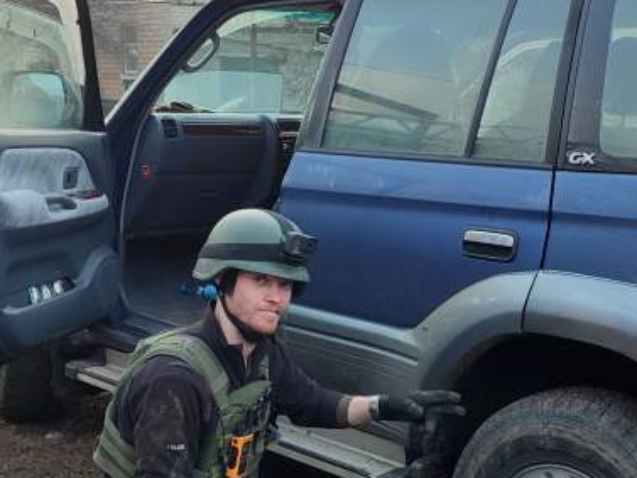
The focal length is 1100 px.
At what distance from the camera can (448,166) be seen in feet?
10.7

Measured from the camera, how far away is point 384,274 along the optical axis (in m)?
3.40

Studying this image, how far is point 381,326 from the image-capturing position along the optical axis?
342 cm

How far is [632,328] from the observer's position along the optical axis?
2.70m

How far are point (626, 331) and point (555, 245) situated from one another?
13.9 inches

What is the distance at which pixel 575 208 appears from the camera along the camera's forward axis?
2933 mm

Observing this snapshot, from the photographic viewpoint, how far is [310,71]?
5.25 metres

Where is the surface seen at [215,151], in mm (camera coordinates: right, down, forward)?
(-482, -414, 5298)

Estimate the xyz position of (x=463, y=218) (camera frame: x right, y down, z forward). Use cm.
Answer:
(42, -6, 318)

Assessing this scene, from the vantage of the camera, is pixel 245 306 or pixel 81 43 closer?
pixel 245 306

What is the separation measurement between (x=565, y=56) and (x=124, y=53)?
36.1 meters

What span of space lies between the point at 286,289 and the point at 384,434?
736 mm

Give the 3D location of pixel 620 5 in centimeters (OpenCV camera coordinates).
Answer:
(83, -64, 301)

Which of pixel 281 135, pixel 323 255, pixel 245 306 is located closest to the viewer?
pixel 245 306

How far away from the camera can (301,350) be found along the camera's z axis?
12.1 feet

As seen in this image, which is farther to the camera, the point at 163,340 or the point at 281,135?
the point at 281,135

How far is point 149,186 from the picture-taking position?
508cm

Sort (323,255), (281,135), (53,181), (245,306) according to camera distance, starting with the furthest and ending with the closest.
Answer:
(281,135), (53,181), (323,255), (245,306)

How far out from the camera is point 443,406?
3082 mm

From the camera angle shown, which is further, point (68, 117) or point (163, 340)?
point (68, 117)

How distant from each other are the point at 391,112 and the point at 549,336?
958mm

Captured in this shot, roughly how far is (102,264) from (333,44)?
1.38 metres

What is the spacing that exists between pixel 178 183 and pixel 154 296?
552 millimetres
